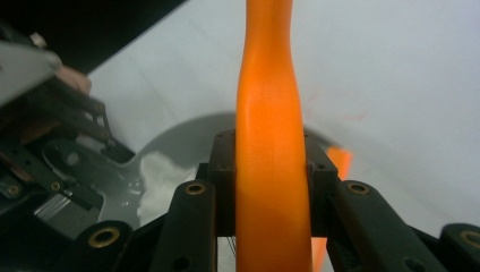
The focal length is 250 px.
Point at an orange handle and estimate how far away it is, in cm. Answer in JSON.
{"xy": [274, 246], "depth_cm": 7.1}
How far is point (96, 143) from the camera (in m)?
0.20
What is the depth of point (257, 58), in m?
0.09
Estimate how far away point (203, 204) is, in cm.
6.5
